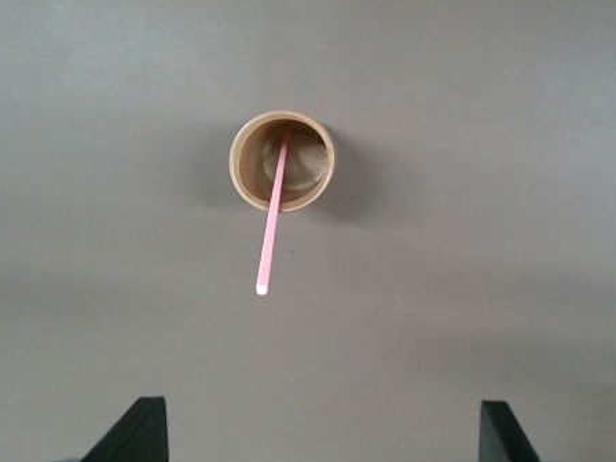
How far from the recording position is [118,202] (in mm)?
571

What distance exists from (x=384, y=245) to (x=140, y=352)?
287mm

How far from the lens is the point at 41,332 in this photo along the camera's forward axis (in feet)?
1.979

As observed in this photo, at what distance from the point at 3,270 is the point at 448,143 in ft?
1.592

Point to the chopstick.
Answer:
(268, 224)

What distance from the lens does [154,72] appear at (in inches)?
21.42

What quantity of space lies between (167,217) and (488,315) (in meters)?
0.354

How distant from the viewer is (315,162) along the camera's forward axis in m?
0.538

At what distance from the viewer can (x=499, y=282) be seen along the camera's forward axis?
1.797ft

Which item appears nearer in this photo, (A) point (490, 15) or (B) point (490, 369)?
(A) point (490, 15)

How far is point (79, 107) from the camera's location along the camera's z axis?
0.558 m

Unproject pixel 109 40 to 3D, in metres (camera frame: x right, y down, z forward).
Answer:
(-0.195, -0.189, 0.543)

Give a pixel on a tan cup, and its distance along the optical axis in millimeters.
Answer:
(307, 171), 541 millimeters

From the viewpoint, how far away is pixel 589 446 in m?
0.569

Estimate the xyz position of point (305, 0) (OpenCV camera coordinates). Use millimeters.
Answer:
(-2, -226, 518)

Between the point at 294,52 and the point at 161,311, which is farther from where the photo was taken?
the point at 161,311

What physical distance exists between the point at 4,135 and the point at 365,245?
1.259ft

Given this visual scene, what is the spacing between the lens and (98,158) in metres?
0.565
